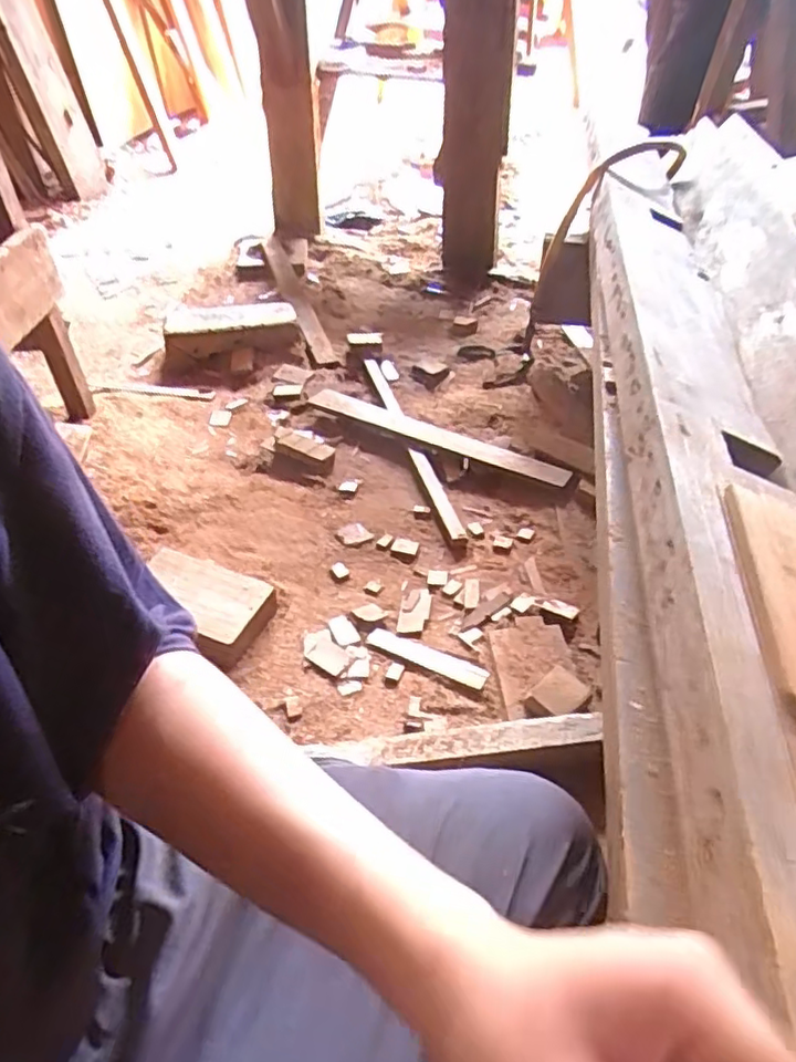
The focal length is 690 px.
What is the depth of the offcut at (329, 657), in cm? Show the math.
Opposite edges: (311, 647), (345, 671)
Actual size ≈ 5.2 cm
Size in pixels = √((345 − 311)² + (671 − 647)²) = 42 px
Distance = focal length × actual size ÷ size in pixels = 690 × 5.2 ÷ 42 = 85.4 cm
